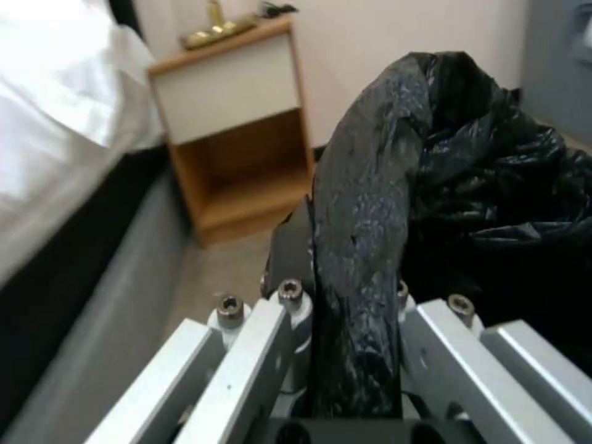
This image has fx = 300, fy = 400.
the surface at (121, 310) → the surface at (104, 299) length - 0.036 m
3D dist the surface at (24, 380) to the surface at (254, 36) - 0.682 m
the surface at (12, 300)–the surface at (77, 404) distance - 0.153 m
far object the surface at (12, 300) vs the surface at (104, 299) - The surface at (104, 299)
